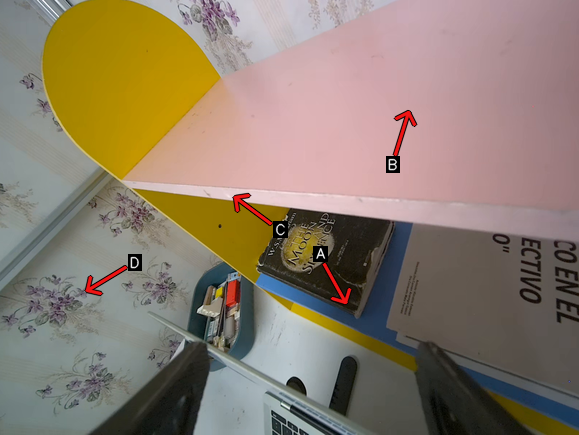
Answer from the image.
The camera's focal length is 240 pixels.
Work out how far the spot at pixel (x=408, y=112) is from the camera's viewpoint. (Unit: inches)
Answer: ~4.3 inches.
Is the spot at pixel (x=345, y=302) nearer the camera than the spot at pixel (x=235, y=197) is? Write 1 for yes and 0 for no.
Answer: 0
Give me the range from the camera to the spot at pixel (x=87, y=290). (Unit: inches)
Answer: ~23.5 inches.
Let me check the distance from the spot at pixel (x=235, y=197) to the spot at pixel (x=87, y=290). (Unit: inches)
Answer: ~25.0 inches.
